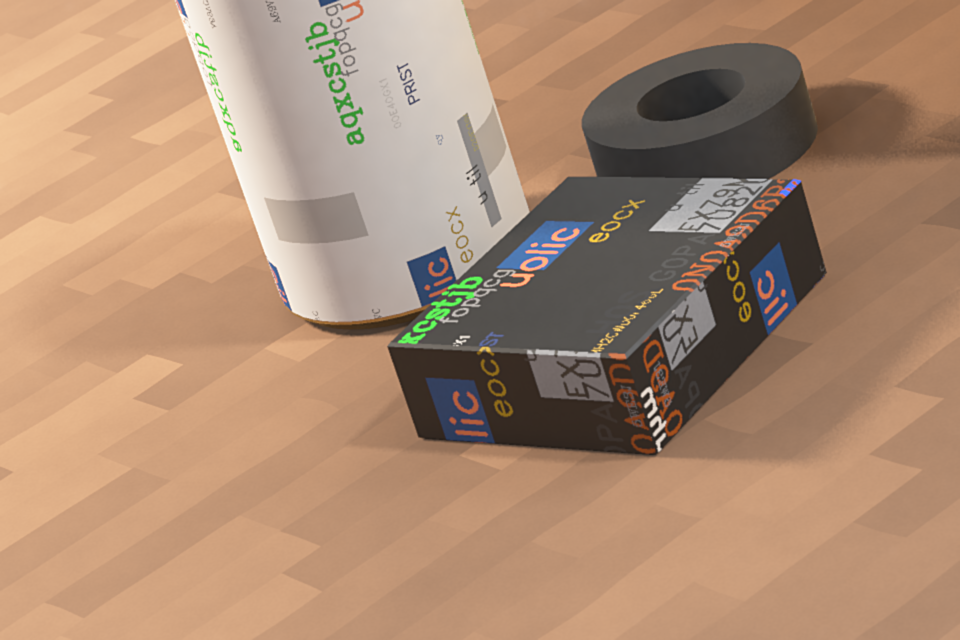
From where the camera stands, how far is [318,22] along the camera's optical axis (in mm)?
943

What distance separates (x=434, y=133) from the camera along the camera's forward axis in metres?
0.965

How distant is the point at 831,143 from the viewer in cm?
100.8

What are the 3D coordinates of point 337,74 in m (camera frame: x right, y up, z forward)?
(-0.038, 0.065, 0.949)

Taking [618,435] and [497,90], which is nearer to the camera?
[618,435]

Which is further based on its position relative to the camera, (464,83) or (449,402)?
(464,83)

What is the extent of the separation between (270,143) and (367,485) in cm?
10.9

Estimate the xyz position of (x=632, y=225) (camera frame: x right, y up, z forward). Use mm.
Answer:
(39, 24, 929)

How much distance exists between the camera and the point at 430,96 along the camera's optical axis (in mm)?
962

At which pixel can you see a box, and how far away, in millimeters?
[609,313], 887 millimeters

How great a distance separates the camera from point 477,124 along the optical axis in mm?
977

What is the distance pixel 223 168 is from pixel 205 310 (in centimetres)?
10.2

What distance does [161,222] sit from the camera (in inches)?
43.27

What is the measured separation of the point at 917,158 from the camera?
98.3cm

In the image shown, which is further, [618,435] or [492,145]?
[492,145]

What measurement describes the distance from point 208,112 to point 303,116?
8.60 inches

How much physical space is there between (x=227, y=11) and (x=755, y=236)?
0.154 meters

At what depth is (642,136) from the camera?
100.2cm
